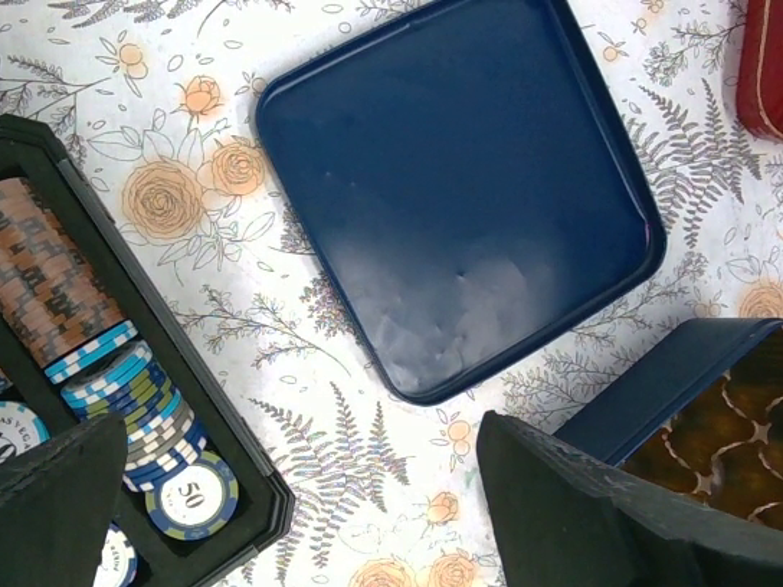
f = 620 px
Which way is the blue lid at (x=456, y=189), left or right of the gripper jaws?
right
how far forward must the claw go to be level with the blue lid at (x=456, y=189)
approximately 20.2cm
